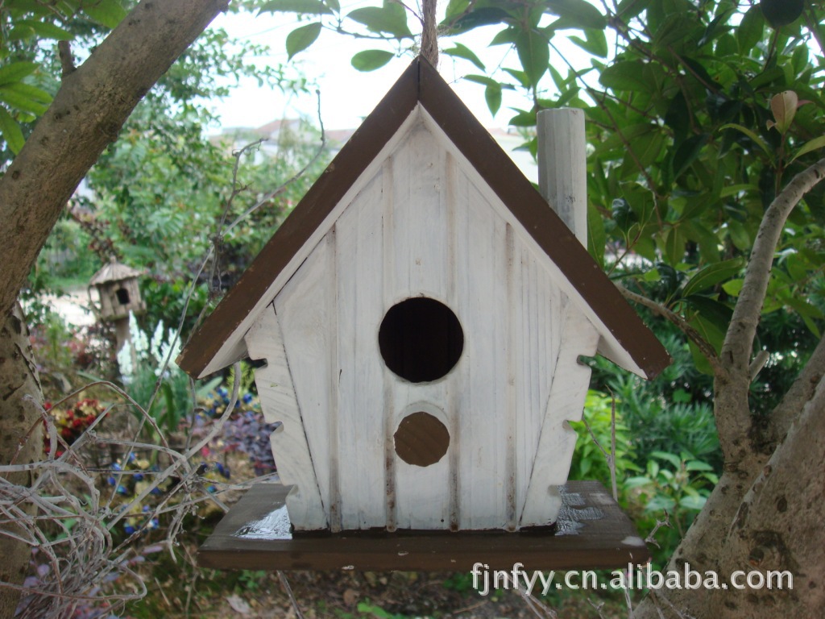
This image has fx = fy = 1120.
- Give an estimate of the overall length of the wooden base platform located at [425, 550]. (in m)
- Roughly 0.182 m.
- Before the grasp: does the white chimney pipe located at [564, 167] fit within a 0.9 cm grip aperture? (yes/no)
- No.
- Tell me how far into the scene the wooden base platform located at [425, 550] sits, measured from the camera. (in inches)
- The camera is 17.9 in from the wooden base platform located at [425, 550].
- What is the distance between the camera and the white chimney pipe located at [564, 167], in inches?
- 19.5 in or so.
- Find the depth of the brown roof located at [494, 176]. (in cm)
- Roughly 43.6 cm from the viewpoint.
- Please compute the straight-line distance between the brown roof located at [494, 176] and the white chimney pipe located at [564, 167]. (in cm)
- Approximately 7.1 cm.
